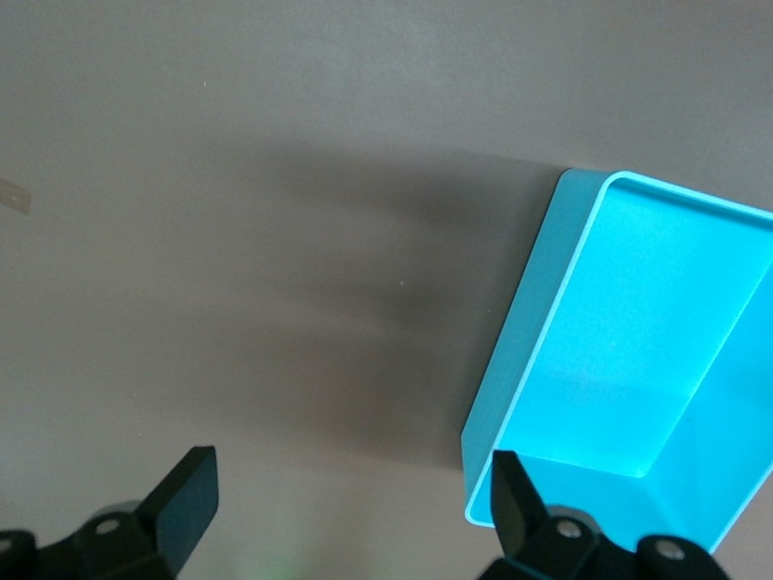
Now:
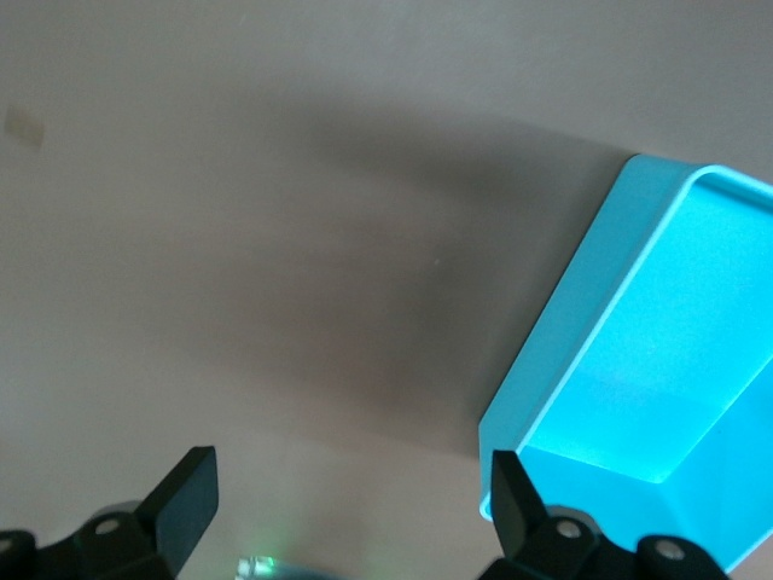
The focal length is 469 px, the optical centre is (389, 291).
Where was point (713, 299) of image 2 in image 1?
[660, 293]
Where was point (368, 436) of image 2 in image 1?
[357, 458]
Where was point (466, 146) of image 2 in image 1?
[415, 176]
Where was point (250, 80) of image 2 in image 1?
[215, 135]
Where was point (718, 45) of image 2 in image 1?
[622, 70]
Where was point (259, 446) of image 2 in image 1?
[252, 479]
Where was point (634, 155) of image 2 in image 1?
[566, 169]
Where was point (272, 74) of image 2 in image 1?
[234, 128]
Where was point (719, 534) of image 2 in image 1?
[698, 518]
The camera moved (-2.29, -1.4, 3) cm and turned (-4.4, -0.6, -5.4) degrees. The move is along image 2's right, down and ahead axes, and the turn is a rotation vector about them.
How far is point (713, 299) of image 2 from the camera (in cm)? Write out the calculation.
Same point in image 1: (660, 293)
Lens distortion: small
Without the rotation = (660, 293) rotated by (4.4, 0.6, 5.4) degrees = (667, 283)
Parallax in x = 667 - 713 = -46 px
Pixels from centre = 667 - 389 = 278 px
Depth = (focal length × move right - pixels from centre × move ahead) / parallax = (469 × (-2.29) - 278 × 3) / (-46) = (-1074.01 - 834) / (-46) = -1908.01 / (-46) = 41.5 cm
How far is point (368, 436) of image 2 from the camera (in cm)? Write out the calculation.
Same point in image 1: (357, 458)
Lens distortion: small
Without the rotation = (357, 458) rotated by (4.4, 0.6, 5.4) degrees = (349, 415)
Parallax in y = 415 - 436 = -21 px
Pixels from centre = 415 - 291 = 124 px
Depth = (focal length × move down - pixels from centre × move ahead) / parallax = (469 × (-1.4) - 124 × 3) / (-21) = (-656.6 - 372) / (-21) = -1028.6 / (-21) = 49.0 cm
